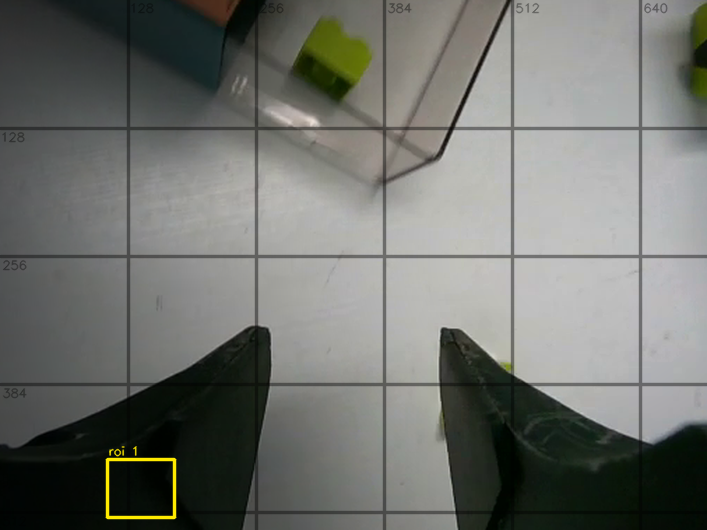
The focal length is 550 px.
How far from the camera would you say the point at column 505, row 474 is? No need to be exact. 72 millimeters
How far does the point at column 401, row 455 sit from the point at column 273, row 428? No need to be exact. 77 millimeters
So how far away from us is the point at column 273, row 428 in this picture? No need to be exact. 294 millimeters
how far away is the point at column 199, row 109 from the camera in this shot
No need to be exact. 291 millimeters
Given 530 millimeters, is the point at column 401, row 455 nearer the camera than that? Yes
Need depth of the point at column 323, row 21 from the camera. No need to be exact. 272 millimeters
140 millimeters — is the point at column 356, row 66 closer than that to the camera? No
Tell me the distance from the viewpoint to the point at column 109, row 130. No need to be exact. 278 millimeters
